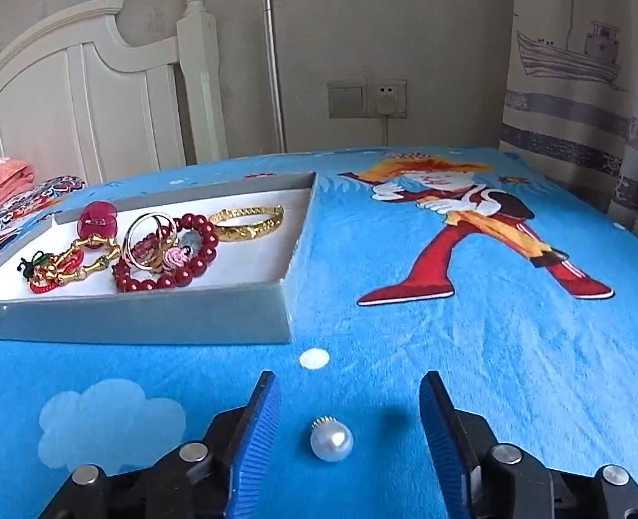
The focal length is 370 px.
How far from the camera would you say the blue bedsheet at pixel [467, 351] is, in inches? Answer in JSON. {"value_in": 5.9}
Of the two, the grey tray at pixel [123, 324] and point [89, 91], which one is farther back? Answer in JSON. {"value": "point [89, 91]"}
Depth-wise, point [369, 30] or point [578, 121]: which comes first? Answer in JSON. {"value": "point [578, 121]"}
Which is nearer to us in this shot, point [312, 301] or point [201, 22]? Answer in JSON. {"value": "point [312, 301]"}
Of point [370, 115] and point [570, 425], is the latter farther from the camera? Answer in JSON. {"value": false}
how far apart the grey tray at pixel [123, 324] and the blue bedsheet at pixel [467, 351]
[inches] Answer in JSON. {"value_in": 6.5}
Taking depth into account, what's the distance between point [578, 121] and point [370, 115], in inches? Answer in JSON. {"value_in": 19.2}
